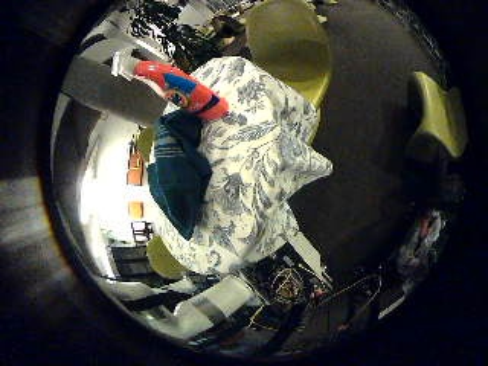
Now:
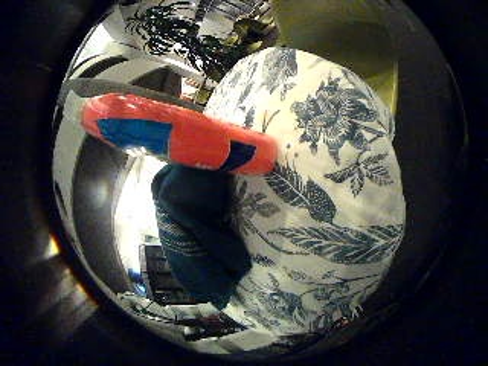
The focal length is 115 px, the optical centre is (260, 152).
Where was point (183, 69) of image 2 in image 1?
[152, 53]
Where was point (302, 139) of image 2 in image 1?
[238, 100]
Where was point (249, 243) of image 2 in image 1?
[210, 158]
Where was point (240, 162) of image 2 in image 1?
[212, 104]
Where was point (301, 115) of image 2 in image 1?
[239, 92]
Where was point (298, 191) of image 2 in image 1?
[235, 118]
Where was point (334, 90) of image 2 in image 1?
[253, 82]
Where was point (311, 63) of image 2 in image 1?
[250, 70]
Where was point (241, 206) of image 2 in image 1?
[207, 138]
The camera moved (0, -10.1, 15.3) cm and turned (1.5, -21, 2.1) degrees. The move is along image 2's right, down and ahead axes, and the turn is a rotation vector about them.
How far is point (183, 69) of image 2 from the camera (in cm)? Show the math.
In image 1: (152, 53)
Lens distortion: too large to triangulate
Depth by eye ≈ 296.2 cm
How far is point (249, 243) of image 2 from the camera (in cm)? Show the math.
In image 1: (210, 158)
Lens distortion: too large to triangulate
Depth by eye ≈ 12.9 cm
